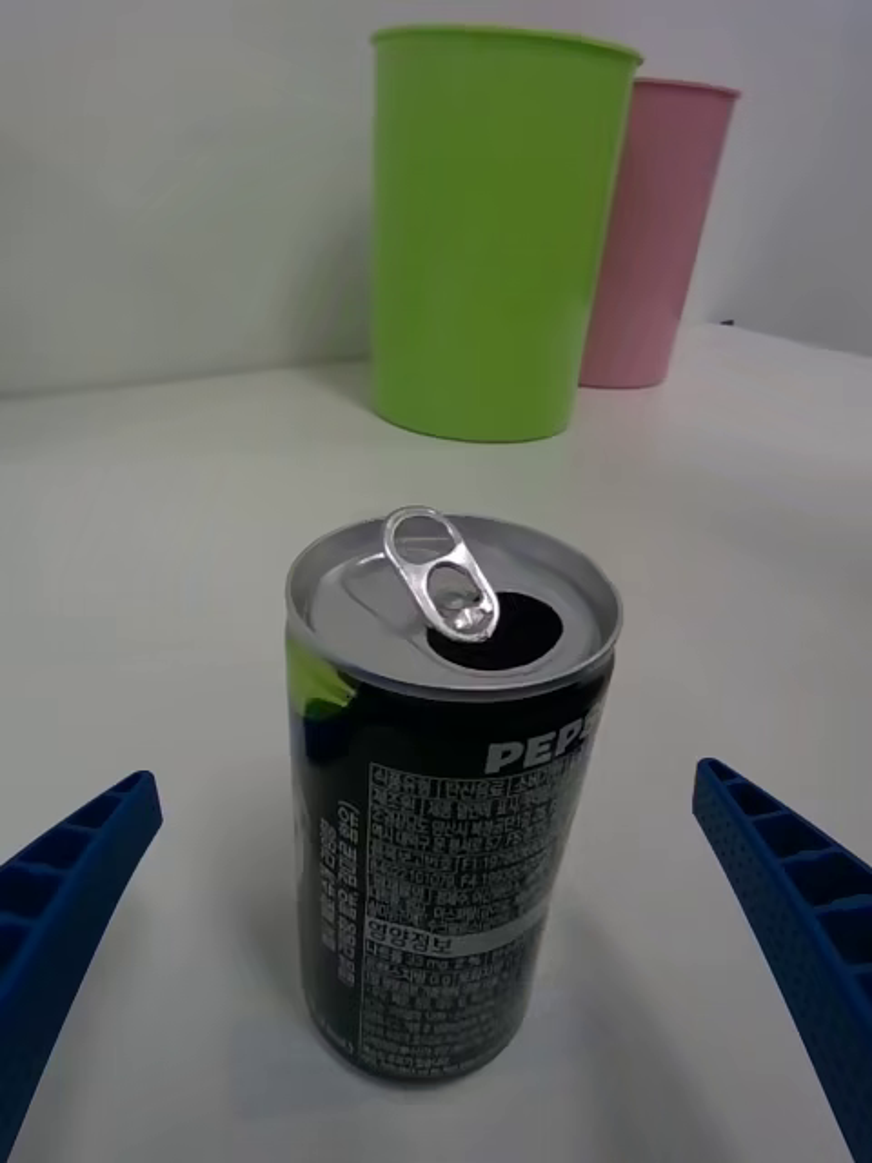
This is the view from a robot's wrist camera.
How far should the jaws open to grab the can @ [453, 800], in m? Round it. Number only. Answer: 0.05
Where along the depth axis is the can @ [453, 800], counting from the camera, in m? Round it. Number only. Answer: 0.10
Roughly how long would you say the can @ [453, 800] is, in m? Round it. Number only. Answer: 0.11
